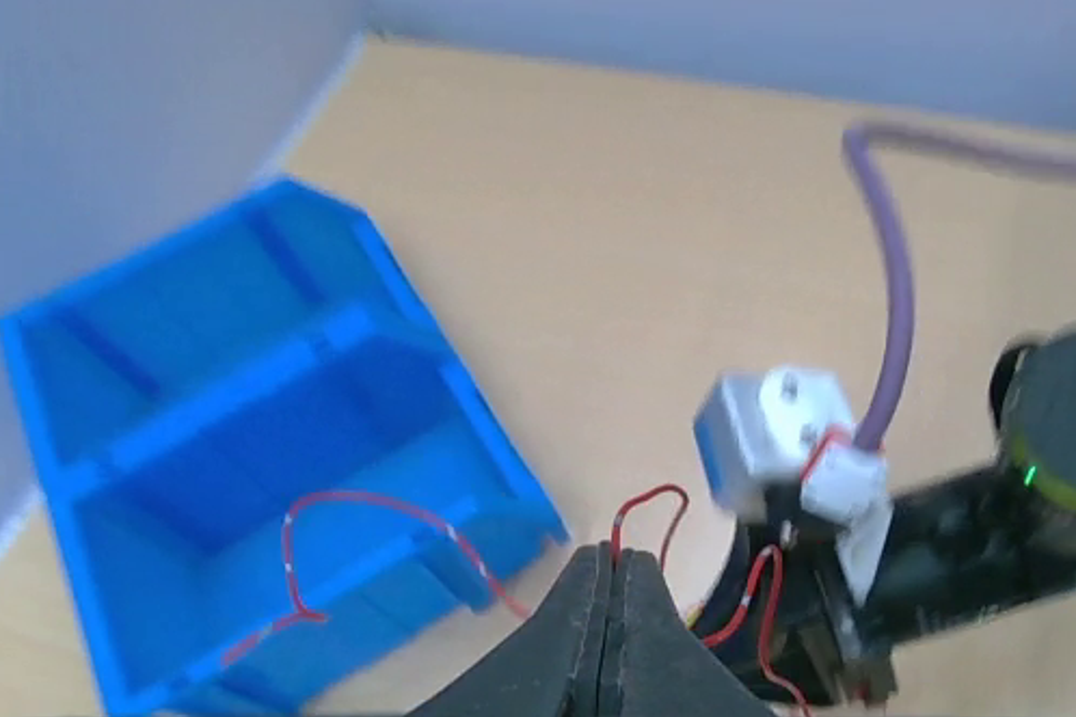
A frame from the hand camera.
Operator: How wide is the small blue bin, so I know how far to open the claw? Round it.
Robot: The small blue bin is roughly 24 cm across.
